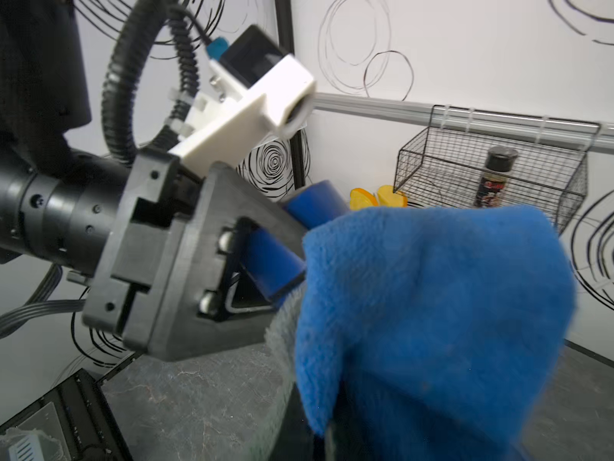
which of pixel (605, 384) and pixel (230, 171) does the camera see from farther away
Pixel (605, 384).
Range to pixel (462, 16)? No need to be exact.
Around 46 centimeters.
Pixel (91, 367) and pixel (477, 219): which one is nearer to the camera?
Pixel (477, 219).
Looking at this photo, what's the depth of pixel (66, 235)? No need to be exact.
Around 12 centimeters.
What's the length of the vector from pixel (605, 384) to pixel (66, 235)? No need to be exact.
Around 84 centimeters.
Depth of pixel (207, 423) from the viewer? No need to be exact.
Around 50 centimeters.
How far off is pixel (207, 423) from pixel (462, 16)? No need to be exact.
Around 85 centimeters.
